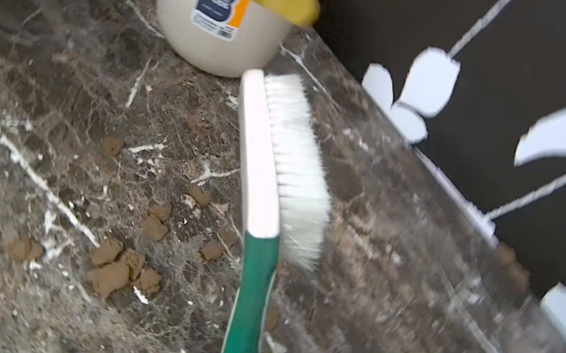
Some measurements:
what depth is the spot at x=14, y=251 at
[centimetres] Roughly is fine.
Approx. 27 cm.
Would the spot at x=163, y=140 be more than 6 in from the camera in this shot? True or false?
True.
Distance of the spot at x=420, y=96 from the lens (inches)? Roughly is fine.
Approx. 25 in.
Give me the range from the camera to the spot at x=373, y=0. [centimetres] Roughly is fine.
Approx. 64 cm.
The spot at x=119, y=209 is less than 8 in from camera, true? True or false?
False.
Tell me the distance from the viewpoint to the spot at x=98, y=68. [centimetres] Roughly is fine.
Approx. 41 cm.
